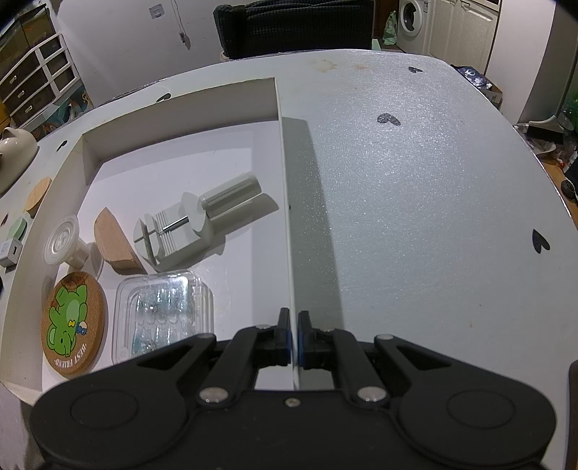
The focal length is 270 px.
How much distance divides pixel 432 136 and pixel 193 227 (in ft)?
0.846

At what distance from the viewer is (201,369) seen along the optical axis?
71mm

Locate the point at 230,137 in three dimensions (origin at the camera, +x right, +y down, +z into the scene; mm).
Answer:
(-70, -122, 266)

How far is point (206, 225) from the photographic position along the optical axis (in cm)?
18.8

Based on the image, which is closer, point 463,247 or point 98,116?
point 463,247

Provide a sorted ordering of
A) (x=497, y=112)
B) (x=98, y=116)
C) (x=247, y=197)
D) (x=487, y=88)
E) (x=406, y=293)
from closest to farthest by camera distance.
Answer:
(x=406, y=293), (x=247, y=197), (x=497, y=112), (x=98, y=116), (x=487, y=88)

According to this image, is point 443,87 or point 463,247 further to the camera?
point 443,87

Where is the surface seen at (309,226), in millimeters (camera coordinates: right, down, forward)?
(10, -18, 203)

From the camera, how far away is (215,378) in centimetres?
6.0

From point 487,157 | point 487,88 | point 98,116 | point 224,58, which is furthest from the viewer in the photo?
point 487,88

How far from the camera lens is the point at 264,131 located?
26.5cm

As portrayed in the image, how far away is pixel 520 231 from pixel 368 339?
0.179m

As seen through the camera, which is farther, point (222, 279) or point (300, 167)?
point (300, 167)

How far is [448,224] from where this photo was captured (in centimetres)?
19.3

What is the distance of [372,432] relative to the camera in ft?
0.141

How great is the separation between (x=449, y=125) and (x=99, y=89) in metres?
1.360

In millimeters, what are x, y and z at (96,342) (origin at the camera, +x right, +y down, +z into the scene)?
(-156, 72, 160)

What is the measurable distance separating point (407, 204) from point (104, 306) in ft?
0.868

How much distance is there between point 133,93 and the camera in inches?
15.84

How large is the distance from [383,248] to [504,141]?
0.826 feet

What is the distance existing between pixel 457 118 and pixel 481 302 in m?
0.243

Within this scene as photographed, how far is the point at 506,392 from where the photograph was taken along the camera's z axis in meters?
0.043

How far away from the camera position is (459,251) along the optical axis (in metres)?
0.181
